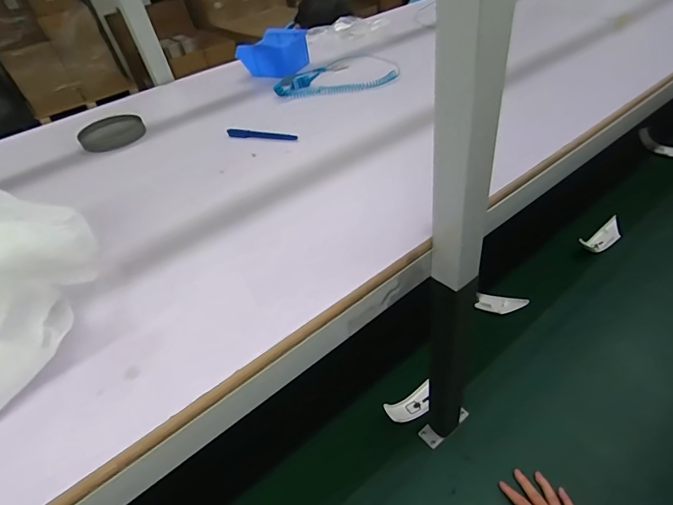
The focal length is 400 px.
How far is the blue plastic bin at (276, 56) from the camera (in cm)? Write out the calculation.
Edge pixels: (235, 53), (309, 53)
Real size ~ 17.1 cm
Apparent size = 309 - 235 = 74 px
Depth = focal length * real size / apparent size = 400 * 17.1 / 74 = 92.4 cm
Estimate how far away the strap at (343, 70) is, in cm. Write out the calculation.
Edge pixels: (273, 86), (399, 70)
Real size ~ 26.8 cm
Apparent size = sqrt((399 - 273)**2 + (86 - 70)**2) = 127 px
Depth = focal length * real size / apparent size = 400 * 26.8 / 127 = 84.4 cm
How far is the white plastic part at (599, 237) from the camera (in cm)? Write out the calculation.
Edge pixels: (580, 244), (617, 217)
Real size ~ 12.3 cm
Apparent size = sqrt((617 - 580)**2 + (244 - 217)**2) = 46 px
Depth = focal length * real size / apparent size = 400 * 12.3 / 46 = 107.0 cm
